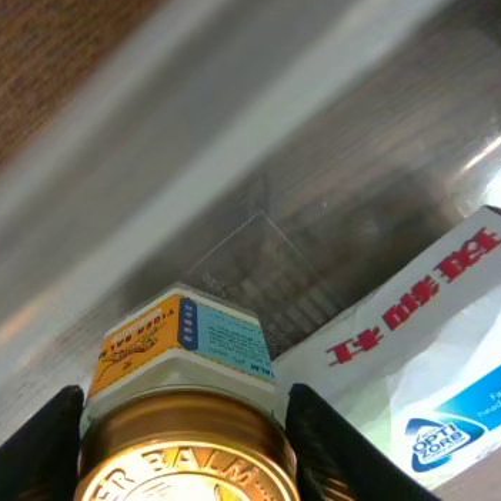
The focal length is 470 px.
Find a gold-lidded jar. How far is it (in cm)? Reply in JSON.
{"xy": [187, 444], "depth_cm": 7.0}
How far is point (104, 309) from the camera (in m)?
0.13
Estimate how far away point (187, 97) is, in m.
0.11
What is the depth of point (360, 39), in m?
0.11
